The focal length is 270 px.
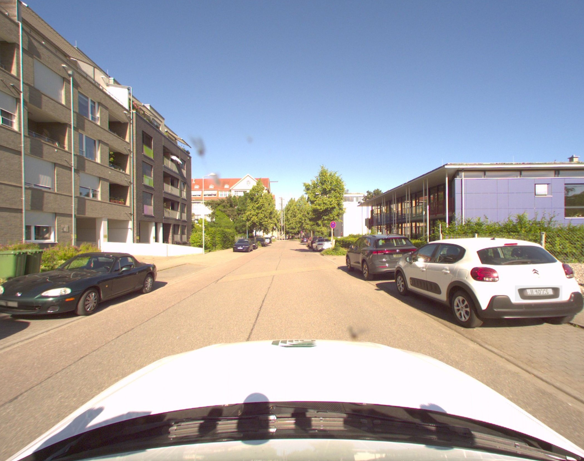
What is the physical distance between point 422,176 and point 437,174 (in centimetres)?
139

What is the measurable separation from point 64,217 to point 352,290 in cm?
1924

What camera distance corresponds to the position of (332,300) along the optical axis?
6503mm

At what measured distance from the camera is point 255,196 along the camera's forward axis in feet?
134

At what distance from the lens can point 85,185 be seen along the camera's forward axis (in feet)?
64.0

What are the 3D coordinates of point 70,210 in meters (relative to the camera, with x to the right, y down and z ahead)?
(-14.66, -1.29, 17.77)

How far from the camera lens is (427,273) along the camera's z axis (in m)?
5.69

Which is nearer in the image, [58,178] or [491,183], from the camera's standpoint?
[58,178]

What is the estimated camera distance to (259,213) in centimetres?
3768

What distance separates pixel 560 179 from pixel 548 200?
1.98 metres

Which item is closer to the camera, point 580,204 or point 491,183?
point 491,183

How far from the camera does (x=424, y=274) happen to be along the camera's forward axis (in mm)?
5852

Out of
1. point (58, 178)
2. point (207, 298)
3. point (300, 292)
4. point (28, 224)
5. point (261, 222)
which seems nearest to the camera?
point (207, 298)

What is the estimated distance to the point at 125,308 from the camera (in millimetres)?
6066

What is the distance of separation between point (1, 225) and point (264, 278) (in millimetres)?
14179

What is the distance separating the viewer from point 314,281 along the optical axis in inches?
373

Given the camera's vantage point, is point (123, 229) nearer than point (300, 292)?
No

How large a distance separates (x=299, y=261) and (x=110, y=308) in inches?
492

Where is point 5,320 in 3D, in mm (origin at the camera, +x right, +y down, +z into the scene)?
(-5511, 1723, 5104)

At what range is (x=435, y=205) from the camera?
25159 millimetres

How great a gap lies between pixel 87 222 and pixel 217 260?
15.1 m

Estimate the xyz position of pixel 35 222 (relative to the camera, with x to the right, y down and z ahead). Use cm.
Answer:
(-1490, -44, 1553)

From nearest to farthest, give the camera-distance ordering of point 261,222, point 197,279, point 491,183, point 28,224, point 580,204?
point 197,279
point 28,224
point 491,183
point 580,204
point 261,222
